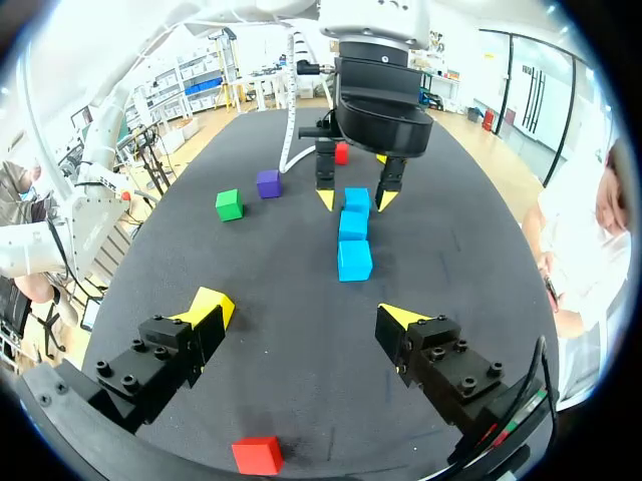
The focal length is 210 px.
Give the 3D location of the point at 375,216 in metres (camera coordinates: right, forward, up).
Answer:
(0.091, 0.270, 0.021)

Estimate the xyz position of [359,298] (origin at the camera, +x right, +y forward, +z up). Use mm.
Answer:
(52, 199, -65)

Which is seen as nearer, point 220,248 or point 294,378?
point 294,378

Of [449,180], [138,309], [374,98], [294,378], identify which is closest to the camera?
[374,98]

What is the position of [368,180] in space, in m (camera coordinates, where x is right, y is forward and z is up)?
(0.098, 0.322, 0.083)

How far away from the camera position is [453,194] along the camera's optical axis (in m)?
0.292

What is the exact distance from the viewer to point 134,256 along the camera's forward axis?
9.81 inches

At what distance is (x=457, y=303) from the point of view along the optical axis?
0.589ft

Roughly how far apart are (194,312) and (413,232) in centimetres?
25.2

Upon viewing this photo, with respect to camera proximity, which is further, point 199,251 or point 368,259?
point 199,251

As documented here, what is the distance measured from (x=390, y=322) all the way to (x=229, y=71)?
183.31 inches

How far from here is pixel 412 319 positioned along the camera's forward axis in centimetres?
7.9

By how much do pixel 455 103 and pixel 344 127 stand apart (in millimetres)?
5177

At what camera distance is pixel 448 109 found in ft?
10.594

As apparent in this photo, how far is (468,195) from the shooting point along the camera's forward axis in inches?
11.41

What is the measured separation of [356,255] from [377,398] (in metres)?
0.137

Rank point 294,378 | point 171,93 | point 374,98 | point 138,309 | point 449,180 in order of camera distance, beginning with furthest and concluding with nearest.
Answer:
point 171,93 → point 449,180 → point 138,309 → point 294,378 → point 374,98

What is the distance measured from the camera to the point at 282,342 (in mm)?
175

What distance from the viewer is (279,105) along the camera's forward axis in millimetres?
2664

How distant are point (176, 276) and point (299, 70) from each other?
0.263 m

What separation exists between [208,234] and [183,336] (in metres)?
0.225

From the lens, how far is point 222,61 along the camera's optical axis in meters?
2.832

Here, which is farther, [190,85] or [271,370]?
[190,85]
